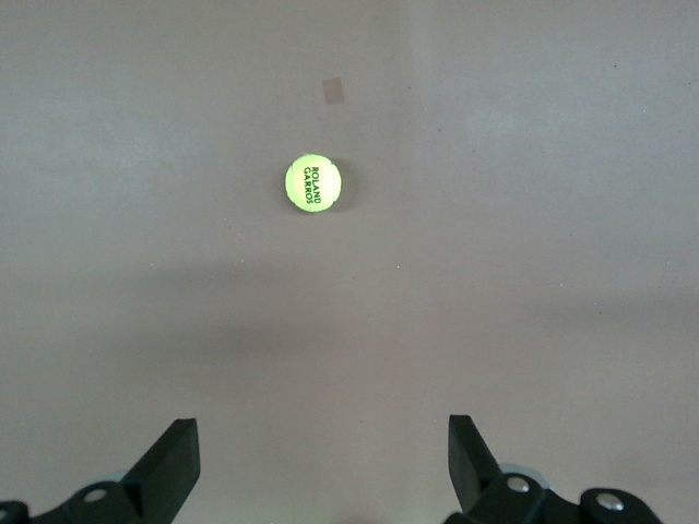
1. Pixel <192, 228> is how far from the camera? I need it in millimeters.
571
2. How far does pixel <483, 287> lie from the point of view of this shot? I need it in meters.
0.57
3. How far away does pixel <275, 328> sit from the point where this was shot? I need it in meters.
0.60
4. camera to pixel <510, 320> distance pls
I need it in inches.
23
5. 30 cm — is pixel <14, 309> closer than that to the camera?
No.
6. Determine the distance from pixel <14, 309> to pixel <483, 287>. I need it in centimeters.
67
